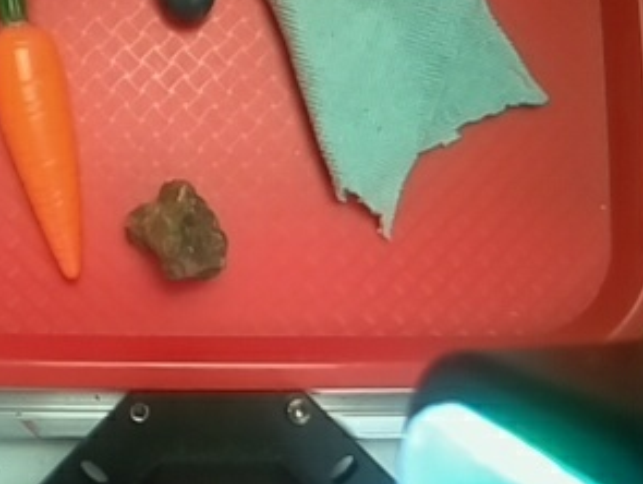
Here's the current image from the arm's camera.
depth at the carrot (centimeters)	24.6
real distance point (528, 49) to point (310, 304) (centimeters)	13.7
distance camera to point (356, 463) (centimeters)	27.6
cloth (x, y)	(402, 83)
